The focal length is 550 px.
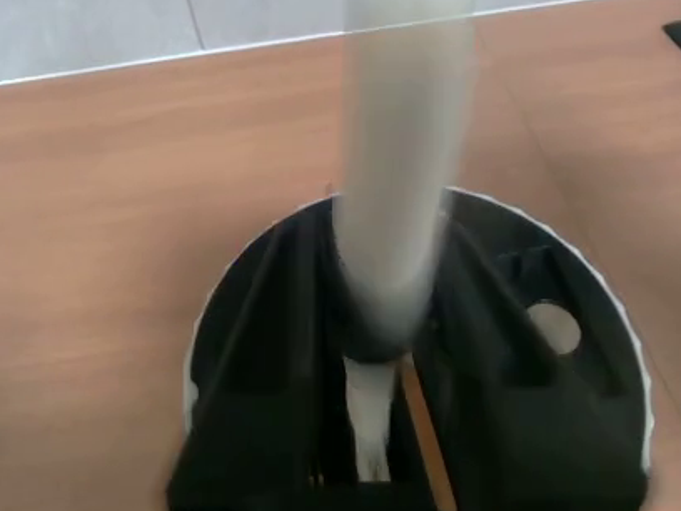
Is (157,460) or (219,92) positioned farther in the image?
(219,92)

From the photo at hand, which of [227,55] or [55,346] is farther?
[227,55]

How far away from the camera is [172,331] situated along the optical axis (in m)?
0.41

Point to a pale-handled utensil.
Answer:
[403, 162]

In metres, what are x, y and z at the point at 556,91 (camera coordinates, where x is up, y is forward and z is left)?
(0.166, 0.551, -0.218)

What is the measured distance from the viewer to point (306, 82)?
1.979 ft

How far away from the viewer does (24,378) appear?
1.288ft

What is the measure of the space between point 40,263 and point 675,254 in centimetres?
53.2

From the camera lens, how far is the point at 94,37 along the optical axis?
62.7 cm

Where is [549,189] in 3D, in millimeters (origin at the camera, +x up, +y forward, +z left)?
(59, 493, -188)

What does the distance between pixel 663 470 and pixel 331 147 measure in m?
0.38

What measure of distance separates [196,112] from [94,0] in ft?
0.57

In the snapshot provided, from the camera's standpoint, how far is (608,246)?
45.8 centimetres

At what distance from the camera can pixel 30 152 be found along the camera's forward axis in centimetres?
54.5

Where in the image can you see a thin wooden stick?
(424,436)

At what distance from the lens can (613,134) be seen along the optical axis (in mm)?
521

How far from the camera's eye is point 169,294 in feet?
1.43

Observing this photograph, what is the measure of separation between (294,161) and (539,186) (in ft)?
0.75

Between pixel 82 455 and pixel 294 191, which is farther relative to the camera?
pixel 294 191
